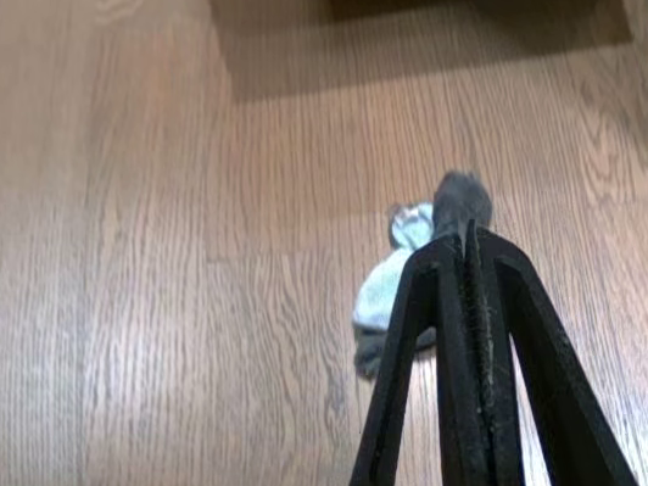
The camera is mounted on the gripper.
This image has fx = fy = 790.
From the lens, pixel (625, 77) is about 802 millimeters away.
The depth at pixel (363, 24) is 885 millimeters.
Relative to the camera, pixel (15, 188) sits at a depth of 874 millimeters.
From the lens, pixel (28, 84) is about 930 millimeters away.
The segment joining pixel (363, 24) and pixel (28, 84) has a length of 384 millimeters.
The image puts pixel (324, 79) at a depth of 862 millimeters.
